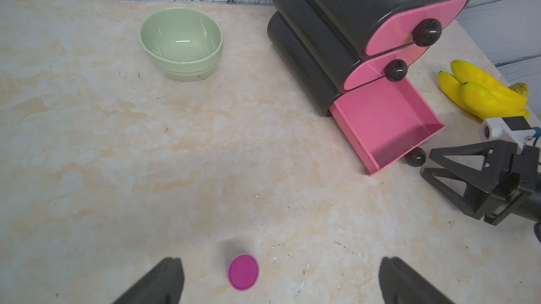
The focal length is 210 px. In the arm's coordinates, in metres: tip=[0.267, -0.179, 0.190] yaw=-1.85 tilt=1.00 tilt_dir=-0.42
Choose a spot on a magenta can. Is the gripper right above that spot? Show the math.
Magenta can: pixel (243, 272)
Where the gripper would land: (243, 266)
Gap right in the image ≈ -0.001 m
Gap up in the image ≈ -0.004 m
Image right, in the arm's axes = (cos(yaw), sin(yaw)) = (cos(-1.85), sin(-1.85)) = (-0.276, -0.961)
Image up, in the arm's axes = (-sin(yaw), cos(yaw)) = (0.961, -0.276)
Move = gap right * image right + gap up * image up = -0.001 * (-0.276, -0.961) + (-0.004) * (0.961, -0.276) = (-0.004, 0.002) m
Target = tip + move = (0.267, -0.179) + (-0.004, 0.002) = (0.263, -0.177) m
Distance to move = sqrt((-0.004)^2 + 0.002^2) = 0.004 m
Lined up (within 0.02 m)? 0.004 < 0.02, so yes
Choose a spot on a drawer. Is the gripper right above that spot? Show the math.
Drawer: pixel (342, 6)
Where the gripper would land: (243, 266)
Gap right in the image ≈ 0.086 m
Gap up in the image ≈ 0.244 m
Image right, in the arm's axes = (cos(yaw), sin(yaw)) = (cos(-1.85), sin(-1.85)) = (-0.276, -0.961)
Image up, in the arm's axes = (-sin(yaw), cos(yaw)) = (0.961, -0.276)
Move = gap right * image right + gap up * image up = 0.086 * (-0.276, -0.961) + 0.244 * (0.961, -0.276) = (0.211, -0.150) m
Target = tip + move = (0.267, -0.179) + (0.211, -0.150) = (0.478, -0.329) m
Distance to move = sqrt(0.211^2 + (-0.150)^2) = 0.259 m
Lined up (within 0.02 m)? 0.259 >= 0.02, so no
